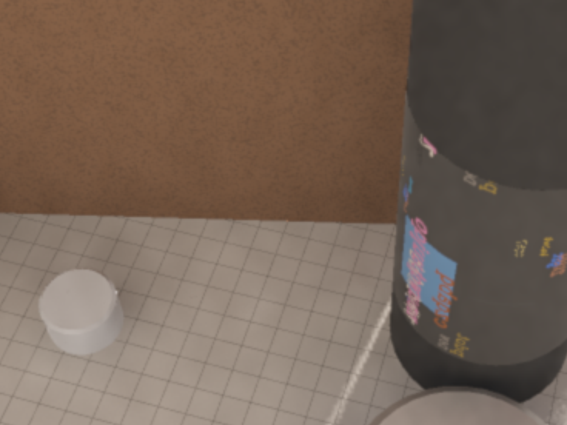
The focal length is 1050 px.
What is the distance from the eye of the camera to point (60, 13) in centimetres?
37.8

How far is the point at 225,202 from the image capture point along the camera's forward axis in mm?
467

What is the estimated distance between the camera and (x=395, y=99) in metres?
0.403

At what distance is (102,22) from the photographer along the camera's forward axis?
380 mm

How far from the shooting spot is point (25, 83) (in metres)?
0.411

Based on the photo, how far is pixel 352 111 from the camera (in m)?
0.410

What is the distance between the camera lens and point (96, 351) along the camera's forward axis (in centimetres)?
44.1

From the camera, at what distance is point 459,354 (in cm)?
38.5

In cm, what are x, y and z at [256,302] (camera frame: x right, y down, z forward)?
(-1.2, 3.9, 45.2)

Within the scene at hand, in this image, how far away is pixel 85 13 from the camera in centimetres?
37.7
